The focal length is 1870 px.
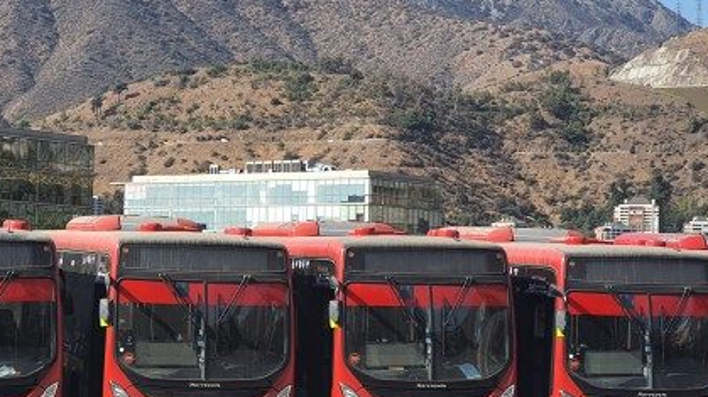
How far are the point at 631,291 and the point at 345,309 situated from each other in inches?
146

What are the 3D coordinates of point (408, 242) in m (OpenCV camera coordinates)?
(0.71, 0.58, 24.51)

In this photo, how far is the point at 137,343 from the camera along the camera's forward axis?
77.6 ft

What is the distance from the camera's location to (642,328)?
24.2 metres

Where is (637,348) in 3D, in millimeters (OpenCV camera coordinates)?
(3673, 1946, 24194)

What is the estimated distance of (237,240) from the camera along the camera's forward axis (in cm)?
2405

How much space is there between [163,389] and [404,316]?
326 cm

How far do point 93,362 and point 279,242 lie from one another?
9.79ft

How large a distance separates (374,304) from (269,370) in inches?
63.0

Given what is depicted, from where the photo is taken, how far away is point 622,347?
24222mm

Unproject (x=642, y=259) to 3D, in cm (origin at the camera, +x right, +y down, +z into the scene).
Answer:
(377, 80, 2445)

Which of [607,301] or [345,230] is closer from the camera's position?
[607,301]

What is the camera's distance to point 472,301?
961 inches

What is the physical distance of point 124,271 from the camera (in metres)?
23.7

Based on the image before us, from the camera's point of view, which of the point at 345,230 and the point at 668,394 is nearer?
the point at 668,394

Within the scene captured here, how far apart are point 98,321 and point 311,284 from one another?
3.16 m

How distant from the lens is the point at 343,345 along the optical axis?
24.2m

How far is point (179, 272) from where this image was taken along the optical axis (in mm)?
23810

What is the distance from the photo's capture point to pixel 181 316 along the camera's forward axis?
23679mm

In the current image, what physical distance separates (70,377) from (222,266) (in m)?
3.13
